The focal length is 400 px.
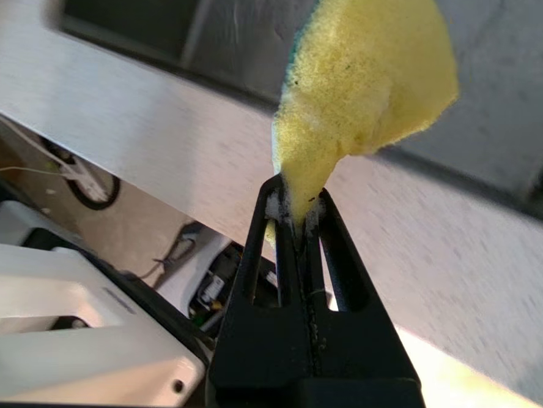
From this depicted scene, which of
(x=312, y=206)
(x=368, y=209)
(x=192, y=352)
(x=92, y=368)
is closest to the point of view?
(x=312, y=206)

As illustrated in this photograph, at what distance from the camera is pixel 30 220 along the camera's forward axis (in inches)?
16.14

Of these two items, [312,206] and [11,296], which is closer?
[312,206]

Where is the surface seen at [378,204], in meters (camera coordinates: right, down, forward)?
(0.072, 0.000, 0.274)

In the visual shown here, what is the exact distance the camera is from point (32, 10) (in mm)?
382

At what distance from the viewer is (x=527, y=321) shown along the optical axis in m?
0.244

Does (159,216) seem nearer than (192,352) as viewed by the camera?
No

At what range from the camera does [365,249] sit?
27.7cm

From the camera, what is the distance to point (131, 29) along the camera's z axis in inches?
18.97

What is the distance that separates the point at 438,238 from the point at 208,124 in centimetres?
19.1

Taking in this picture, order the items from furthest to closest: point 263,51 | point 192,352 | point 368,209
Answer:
point 263,51
point 192,352
point 368,209

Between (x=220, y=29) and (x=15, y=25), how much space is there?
254mm

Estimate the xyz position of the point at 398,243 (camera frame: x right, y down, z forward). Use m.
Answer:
(0.085, 0.026, 0.269)

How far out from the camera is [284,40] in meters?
0.508

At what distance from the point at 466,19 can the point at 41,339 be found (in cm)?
48.4

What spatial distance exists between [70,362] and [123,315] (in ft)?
0.395

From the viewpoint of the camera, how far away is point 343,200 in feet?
0.924

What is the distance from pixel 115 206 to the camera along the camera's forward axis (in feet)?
4.912

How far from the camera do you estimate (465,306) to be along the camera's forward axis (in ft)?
0.838

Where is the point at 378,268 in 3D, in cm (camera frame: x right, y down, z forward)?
(7.3, 4.4, 27.4)

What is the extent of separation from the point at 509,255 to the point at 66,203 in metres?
1.670

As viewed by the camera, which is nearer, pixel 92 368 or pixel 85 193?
pixel 92 368

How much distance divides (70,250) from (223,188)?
20.7 cm
